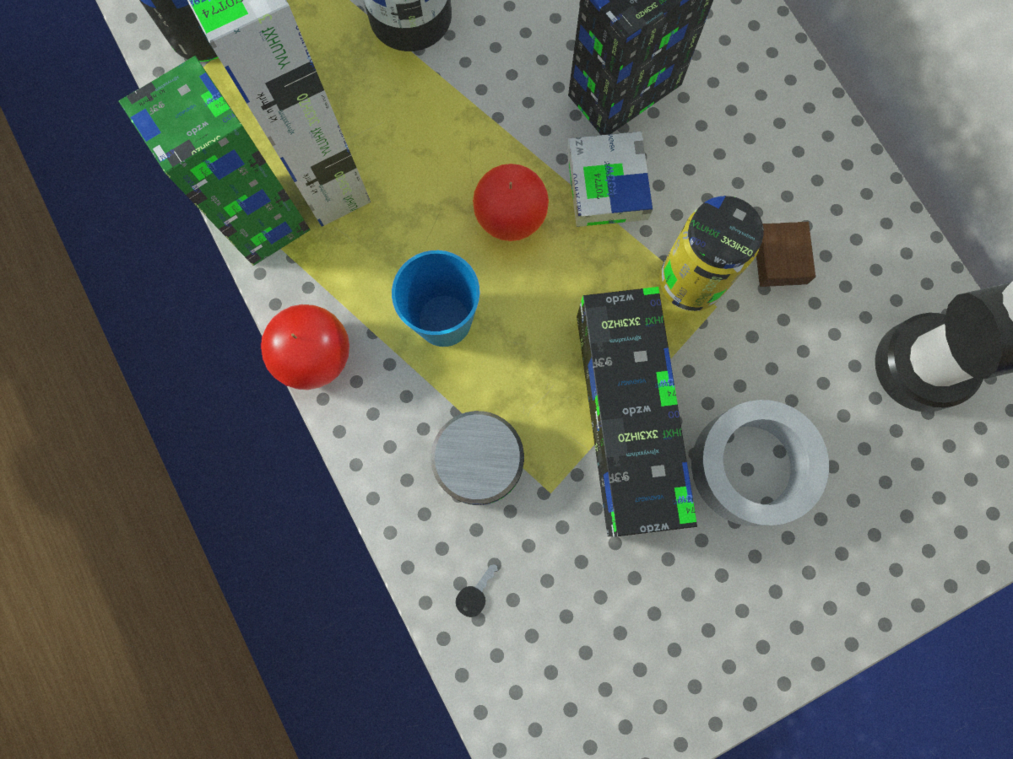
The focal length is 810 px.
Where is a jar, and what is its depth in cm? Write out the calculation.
Pixel: (711, 252)
Edges: (682, 228), (737, 277)
Apparent size = √((737 − 682)² + (277 − 228)²) = 74 px
Physical size ≈ 6.1 cm
Distance from the camera = focal length × physical size / apparent size = 810 × 6.1 / 74 = 66.8 cm
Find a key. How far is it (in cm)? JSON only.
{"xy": [474, 595], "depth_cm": 73.9}
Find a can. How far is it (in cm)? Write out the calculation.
Pixel: (477, 458)
Edges: (430, 457), (523, 457)
Apparent size = 523 − 430 = 93 px
Physical size ≈ 8.4 cm
Distance from the camera = focal length × physical size / apparent size = 810 × 8.4 / 93 = 73.2 cm
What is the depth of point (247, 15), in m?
0.513
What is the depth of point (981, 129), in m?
0.753
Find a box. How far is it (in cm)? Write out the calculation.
Pixel: (634, 413)
Edges: (618, 291), (652, 531)
Apparent size = √((652 − 618)² + (531 − 291)²) = 242 px
Physical size ≈ 21.2 cm
Distance from the camera = focal length × physical size / apparent size = 810 × 21.2 / 242 = 71.0 cm
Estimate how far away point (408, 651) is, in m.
1.308
